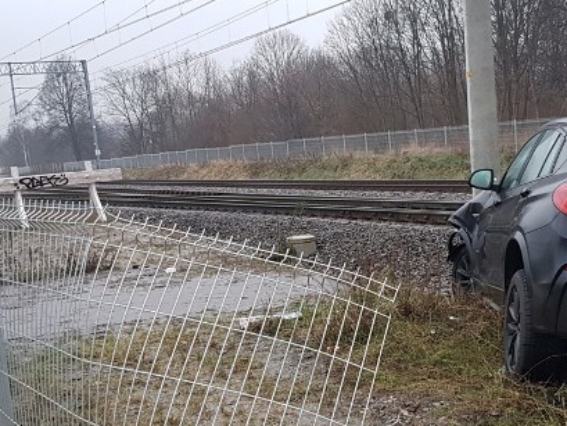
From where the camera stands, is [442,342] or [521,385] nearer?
[521,385]

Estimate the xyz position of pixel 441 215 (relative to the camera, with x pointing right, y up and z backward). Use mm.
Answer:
(2115, -32, -11288)

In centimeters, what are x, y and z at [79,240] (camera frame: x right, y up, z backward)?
(-72, -10, -317)

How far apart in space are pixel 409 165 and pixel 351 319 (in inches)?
1017

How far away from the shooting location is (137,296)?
118 inches

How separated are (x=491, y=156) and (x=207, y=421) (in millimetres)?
7557

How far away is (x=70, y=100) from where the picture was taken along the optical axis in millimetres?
73538

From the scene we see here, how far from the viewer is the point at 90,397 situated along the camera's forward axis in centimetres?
312

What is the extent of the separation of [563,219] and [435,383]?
148 cm

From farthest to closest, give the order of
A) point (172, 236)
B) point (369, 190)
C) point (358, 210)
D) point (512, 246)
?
point (369, 190) > point (358, 210) > point (512, 246) > point (172, 236)

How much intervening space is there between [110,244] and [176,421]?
48.5 inches

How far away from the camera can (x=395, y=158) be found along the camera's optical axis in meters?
33.8

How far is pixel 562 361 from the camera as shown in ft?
14.2

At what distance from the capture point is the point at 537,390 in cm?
440

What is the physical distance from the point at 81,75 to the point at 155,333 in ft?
194

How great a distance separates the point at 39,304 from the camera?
3.47m

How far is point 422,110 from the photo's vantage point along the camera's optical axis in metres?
48.8

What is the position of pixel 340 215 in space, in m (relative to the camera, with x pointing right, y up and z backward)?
(0.92, -0.04, -13.78)

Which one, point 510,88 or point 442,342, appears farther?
point 510,88

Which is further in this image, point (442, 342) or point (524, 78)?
point (524, 78)

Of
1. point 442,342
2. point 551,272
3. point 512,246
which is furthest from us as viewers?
point 442,342

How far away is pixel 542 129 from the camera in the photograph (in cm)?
563

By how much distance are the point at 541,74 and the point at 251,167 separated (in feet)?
51.3
